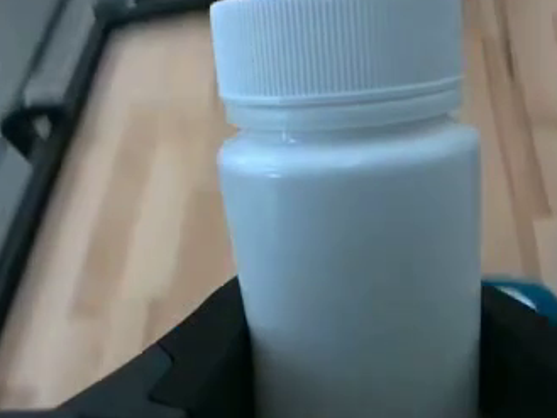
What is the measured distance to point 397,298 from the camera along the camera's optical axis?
0.231 ft

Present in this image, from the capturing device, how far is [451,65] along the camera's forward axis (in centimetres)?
7.0

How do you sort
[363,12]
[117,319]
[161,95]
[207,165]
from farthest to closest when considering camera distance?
1. [161,95]
2. [207,165]
3. [117,319]
4. [363,12]

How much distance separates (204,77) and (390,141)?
1.639 ft

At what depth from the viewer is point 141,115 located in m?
0.543

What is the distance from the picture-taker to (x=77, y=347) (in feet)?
1.388

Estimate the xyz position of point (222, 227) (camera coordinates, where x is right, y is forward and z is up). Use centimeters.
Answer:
(-4.4, 44.0, -1.5)

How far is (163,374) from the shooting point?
0.221 feet

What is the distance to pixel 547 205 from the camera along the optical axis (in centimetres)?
36.5

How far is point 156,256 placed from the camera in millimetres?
445

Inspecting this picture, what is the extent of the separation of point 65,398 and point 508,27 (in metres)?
0.461

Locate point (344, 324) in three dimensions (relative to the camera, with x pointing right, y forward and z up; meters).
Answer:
(0.009, 0.072, -0.015)

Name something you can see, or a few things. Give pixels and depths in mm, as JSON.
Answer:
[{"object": "pill bottle", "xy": [347, 215], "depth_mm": 67}]

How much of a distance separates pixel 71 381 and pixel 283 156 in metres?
0.395

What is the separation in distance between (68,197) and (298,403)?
0.476 meters

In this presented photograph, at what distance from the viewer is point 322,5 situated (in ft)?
0.207

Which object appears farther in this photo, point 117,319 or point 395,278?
point 117,319

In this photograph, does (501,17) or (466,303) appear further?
(501,17)
